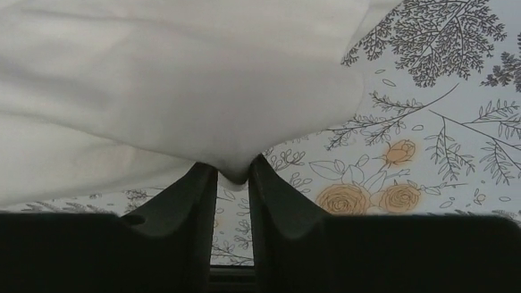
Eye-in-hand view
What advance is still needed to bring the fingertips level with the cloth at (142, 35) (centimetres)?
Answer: Approximately 5.5 centimetres.
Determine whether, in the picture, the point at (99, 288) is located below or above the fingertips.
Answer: In the picture, the point at (99, 288) is below the fingertips.
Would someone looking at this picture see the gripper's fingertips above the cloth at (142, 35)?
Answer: No.
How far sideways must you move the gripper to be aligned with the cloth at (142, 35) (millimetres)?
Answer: Roughly 44 millimetres to the left.
